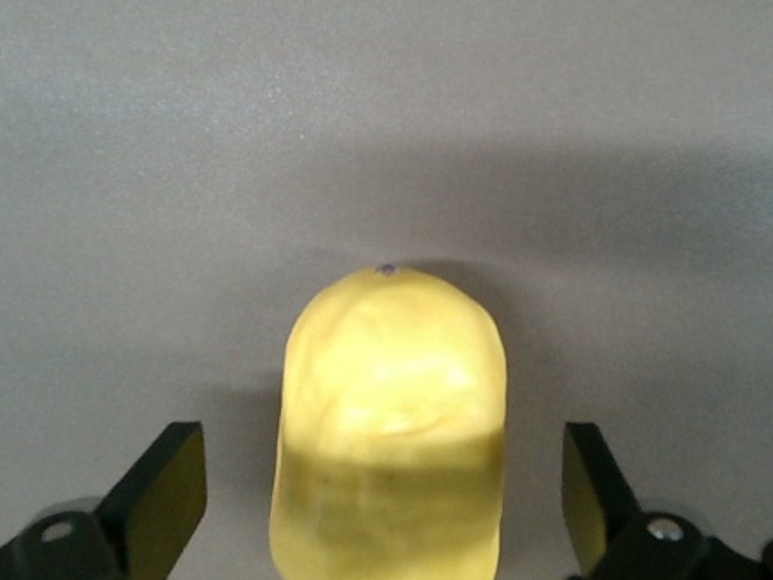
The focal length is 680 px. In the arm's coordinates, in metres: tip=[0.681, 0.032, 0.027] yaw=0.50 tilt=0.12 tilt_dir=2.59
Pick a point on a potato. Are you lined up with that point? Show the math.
Potato: pixel (389, 435)
Where the gripper would land: (383, 473)
Offset right in the picture ~ 0.006 m
Offset up in the picture ~ 0.019 m
Picture right, in the arm's axes = (cos(yaw), sin(yaw)) = (cos(0.50), sin(0.50)) = (0.878, 0.479)
Picture up, in the arm's axes = (-sin(yaw), cos(yaw)) = (-0.479, 0.878)
Move = offset right * picture right + offset up * picture up = 0.006 * (0.878, 0.479) + 0.019 * (-0.479, 0.878) = (-0.004, 0.020) m
New position = tip + move = (0.681, 0.032) + (-0.004, 0.020) = (0.677, 0.052) m
Distance to move = sqrt((-0.004)**2 + 0.020**2) = 0.02040 m
Lined up (within 0.02 m)? 0.02040 >= 0.02, so no
